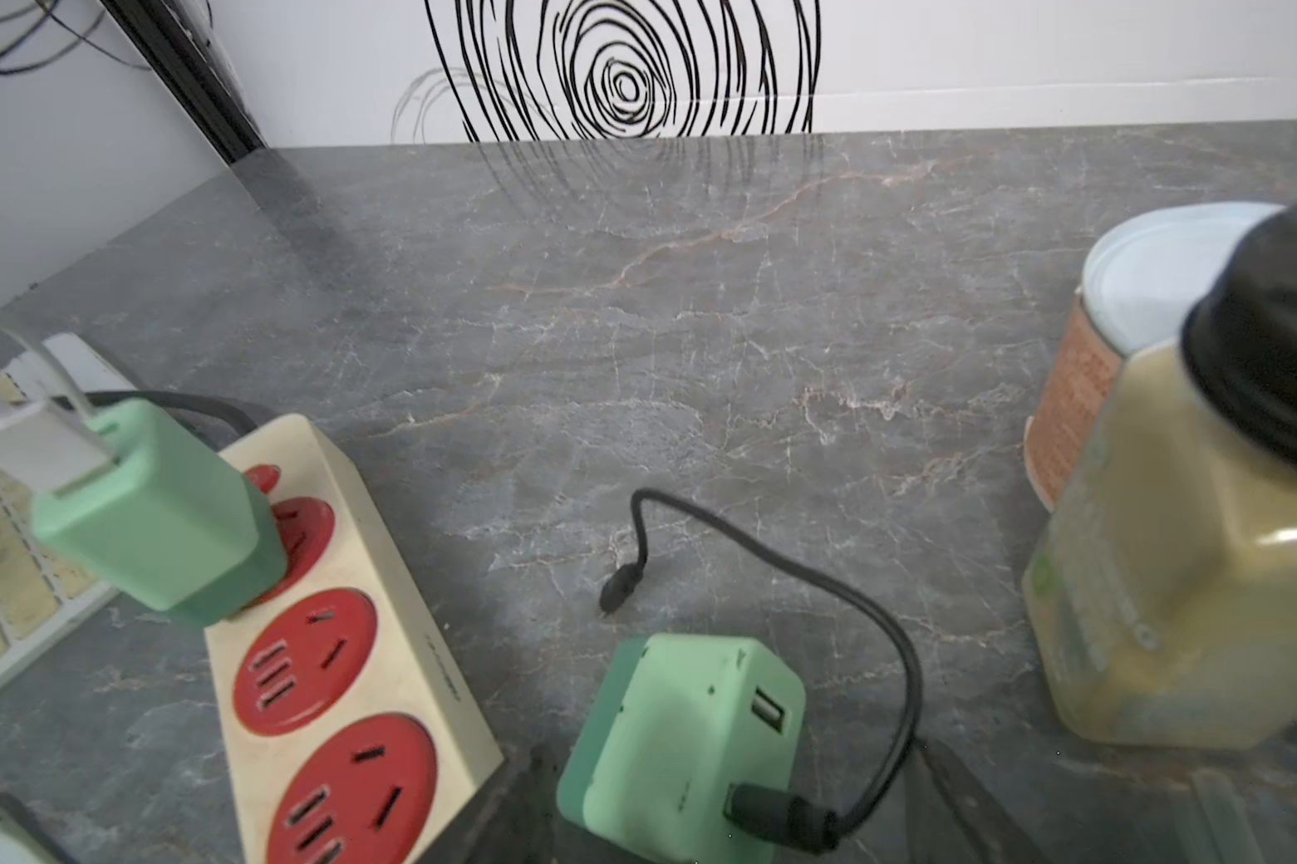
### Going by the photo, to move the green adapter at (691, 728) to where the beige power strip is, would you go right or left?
left

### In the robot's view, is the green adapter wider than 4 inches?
no

